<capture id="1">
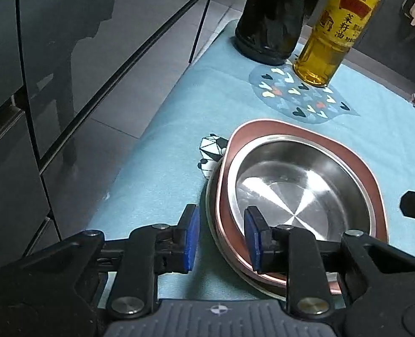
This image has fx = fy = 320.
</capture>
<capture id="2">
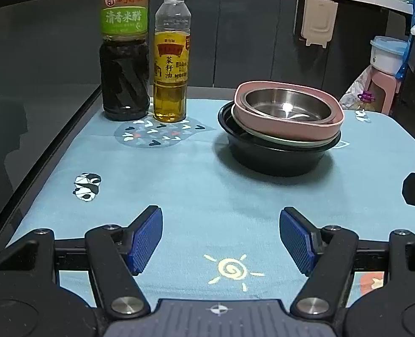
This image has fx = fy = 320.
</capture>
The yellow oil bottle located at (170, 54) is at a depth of 44.1 centimetres.
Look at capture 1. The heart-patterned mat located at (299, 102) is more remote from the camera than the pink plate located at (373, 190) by 11.3 centimetres.
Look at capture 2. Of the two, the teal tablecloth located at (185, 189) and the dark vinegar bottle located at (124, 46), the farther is the dark vinegar bottle.
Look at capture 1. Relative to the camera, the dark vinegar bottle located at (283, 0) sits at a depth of 30.8 centimetres.
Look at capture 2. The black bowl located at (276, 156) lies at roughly 35.9 centimetres from the camera.
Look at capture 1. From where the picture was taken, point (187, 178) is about 24.2 centimetres away.
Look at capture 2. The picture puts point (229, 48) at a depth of 170.6 centimetres.
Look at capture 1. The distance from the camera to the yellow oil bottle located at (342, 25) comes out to 30.8 centimetres.
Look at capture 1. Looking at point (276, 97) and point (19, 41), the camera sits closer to point (19, 41).
